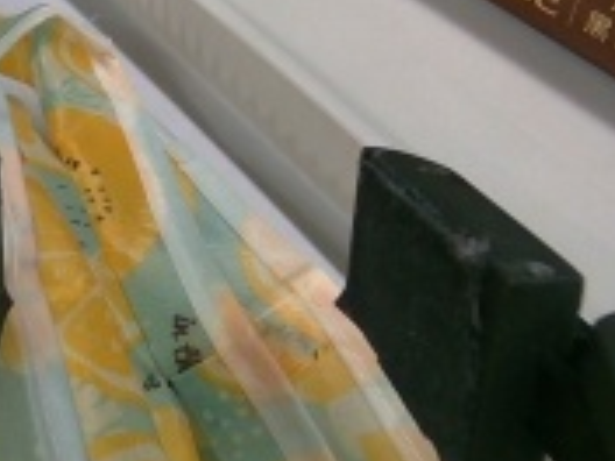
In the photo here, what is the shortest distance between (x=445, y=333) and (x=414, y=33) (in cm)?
15.9

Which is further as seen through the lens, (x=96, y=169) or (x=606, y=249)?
(x=606, y=249)

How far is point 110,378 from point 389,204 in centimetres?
5.0

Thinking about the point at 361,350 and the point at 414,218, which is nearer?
the point at 414,218

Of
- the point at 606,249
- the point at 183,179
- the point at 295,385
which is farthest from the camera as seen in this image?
the point at 606,249

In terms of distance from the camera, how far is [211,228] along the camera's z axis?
16.0cm

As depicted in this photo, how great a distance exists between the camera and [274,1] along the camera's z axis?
23.6 centimetres

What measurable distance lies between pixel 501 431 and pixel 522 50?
0.16 metres

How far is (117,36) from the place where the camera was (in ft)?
0.76

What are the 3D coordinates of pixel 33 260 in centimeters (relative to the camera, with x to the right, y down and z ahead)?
(-3.8, 0.4, 10.0)

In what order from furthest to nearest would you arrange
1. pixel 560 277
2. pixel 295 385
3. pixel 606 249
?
1. pixel 606 249
2. pixel 295 385
3. pixel 560 277

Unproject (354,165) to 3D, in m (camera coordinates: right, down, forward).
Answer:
(0.010, -0.015, 0.175)

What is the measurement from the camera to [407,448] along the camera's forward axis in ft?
0.47

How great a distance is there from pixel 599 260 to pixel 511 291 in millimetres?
125

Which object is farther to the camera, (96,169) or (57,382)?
(96,169)

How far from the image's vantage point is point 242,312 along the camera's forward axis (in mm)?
142

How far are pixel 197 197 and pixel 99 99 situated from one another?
0.108 feet

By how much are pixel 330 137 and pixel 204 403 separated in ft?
0.22

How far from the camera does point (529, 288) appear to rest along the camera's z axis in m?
0.08

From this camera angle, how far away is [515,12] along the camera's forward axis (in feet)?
0.75

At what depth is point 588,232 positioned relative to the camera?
197 millimetres

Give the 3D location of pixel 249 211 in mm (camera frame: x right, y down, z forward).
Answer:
(-13, -4, 167)

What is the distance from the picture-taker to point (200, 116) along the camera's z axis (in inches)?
8.49
